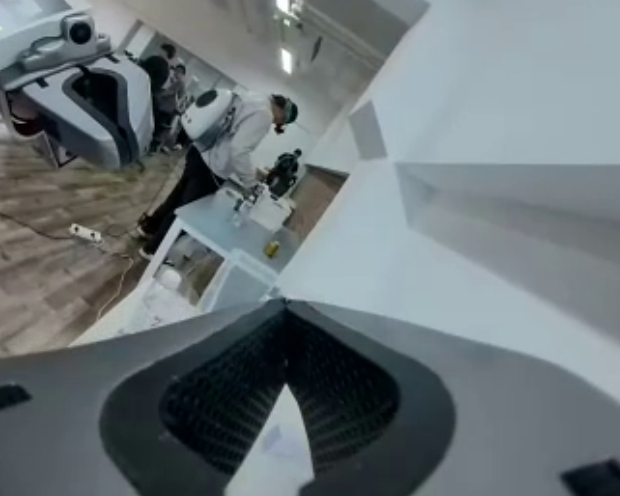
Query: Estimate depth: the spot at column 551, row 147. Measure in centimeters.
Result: 32.5
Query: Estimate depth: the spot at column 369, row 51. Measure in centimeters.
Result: 251.4
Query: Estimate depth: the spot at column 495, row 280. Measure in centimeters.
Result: 53.8
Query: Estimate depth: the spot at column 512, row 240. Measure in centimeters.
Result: 53.7
